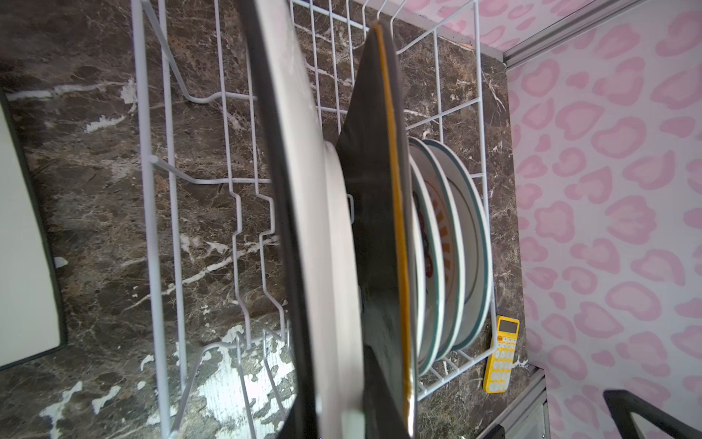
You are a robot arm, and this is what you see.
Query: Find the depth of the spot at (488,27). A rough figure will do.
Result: 50 centimetres
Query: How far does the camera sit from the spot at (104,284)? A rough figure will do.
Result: 21 centimetres
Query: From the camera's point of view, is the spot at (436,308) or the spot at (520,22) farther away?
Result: the spot at (520,22)
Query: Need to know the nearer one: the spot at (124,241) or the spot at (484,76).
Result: the spot at (124,241)
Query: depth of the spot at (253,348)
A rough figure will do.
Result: 26 centimetres
